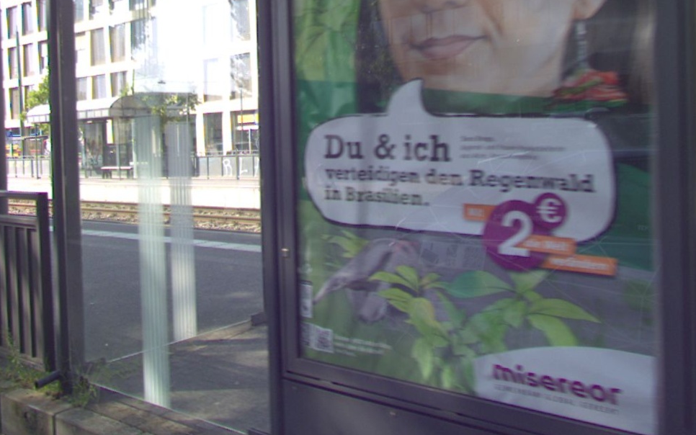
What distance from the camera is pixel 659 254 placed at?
381 inches

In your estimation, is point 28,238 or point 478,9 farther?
point 28,238

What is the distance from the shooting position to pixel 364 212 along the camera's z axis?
50.0ft

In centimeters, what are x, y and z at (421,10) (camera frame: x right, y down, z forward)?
(21, -60, 212)

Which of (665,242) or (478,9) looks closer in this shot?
(478,9)

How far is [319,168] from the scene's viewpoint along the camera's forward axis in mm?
2387

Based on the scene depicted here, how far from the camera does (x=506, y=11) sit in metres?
2.00

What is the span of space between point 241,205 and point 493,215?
6.43m

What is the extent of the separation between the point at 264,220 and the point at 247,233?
35.0 inches

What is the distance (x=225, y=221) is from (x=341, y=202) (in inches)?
103

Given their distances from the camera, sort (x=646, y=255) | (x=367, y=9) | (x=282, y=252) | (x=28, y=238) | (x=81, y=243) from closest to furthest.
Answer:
1. (x=367, y=9)
2. (x=282, y=252)
3. (x=81, y=243)
4. (x=28, y=238)
5. (x=646, y=255)

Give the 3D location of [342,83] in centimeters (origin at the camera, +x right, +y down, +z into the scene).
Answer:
(-2, -40, 220)

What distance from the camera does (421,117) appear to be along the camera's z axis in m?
2.16

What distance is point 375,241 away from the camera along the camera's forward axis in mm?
11431

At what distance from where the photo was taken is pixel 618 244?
10090 mm

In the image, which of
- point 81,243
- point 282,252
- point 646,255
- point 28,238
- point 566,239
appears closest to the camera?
point 282,252

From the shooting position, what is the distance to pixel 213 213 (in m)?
16.7

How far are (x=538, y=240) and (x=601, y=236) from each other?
1.44m

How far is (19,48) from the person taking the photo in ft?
206

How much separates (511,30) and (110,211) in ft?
60.2

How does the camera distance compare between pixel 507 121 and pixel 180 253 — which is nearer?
pixel 507 121

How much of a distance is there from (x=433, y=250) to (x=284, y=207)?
999cm

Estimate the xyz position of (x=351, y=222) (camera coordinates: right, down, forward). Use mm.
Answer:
(40, 81, 14309)
